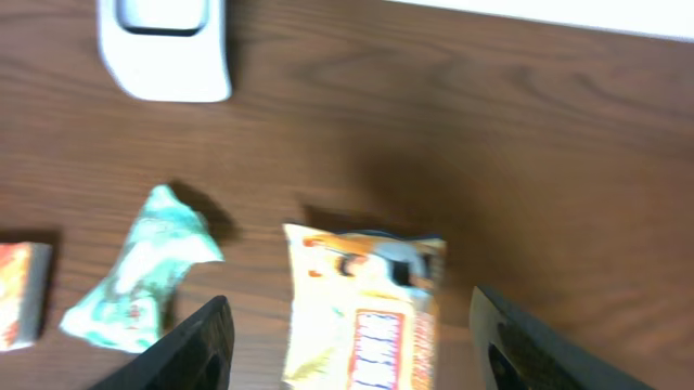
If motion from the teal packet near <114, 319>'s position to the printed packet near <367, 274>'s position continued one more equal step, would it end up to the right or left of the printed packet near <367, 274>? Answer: right
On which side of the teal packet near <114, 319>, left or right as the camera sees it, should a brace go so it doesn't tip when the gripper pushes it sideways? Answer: left
